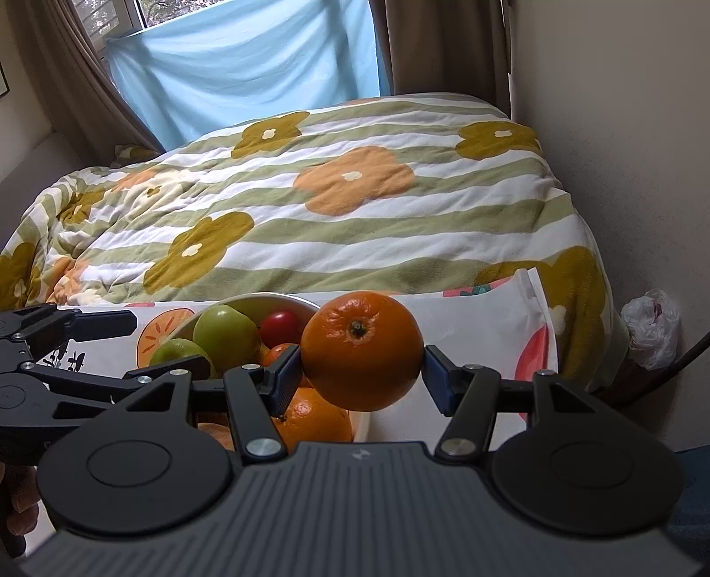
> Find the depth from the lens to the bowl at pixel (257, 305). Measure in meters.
0.273 meters
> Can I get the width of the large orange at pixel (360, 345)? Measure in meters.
0.049 meters
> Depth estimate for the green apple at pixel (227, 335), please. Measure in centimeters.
23.1 centimeters
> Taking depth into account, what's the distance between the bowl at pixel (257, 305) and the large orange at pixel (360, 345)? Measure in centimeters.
17.6 centimeters
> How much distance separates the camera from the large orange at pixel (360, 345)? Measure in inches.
4.7 inches
